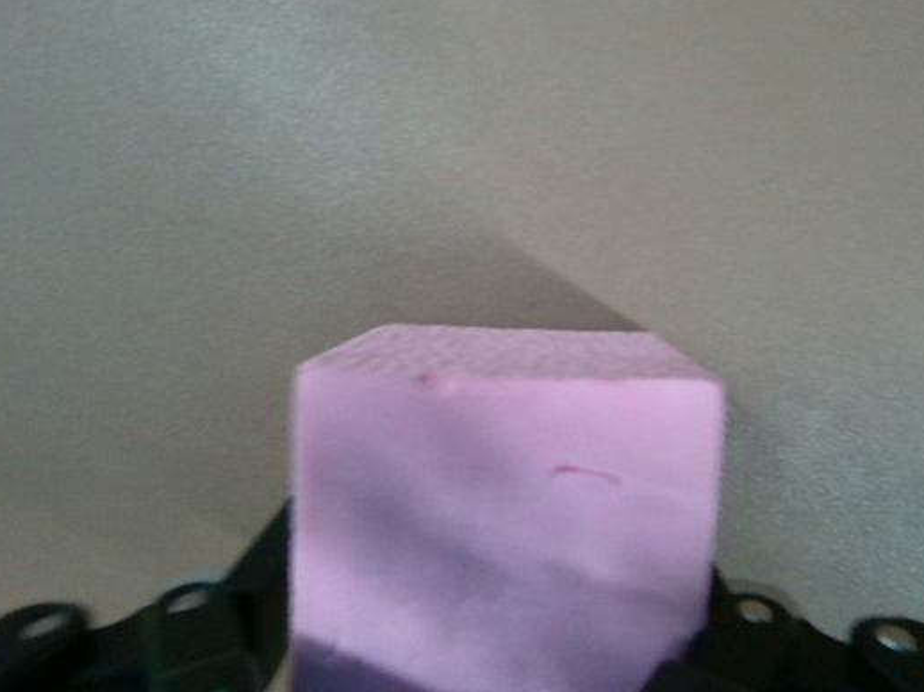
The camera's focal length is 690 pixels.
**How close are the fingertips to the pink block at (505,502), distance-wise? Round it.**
0.08 metres

